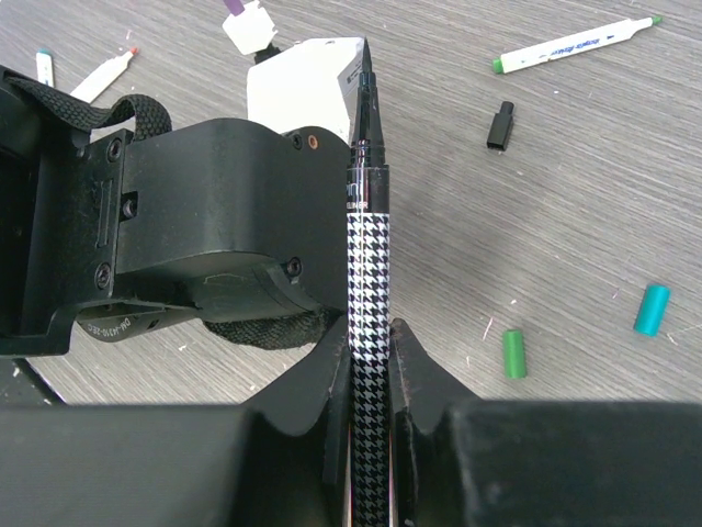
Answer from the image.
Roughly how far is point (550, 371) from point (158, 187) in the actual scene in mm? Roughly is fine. 262 millimeters
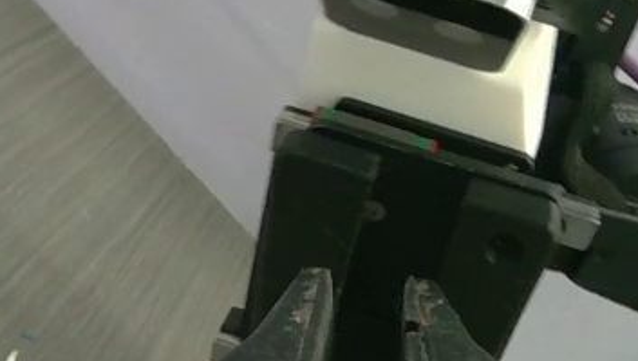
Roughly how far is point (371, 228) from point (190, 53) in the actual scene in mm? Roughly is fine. 500 millimeters
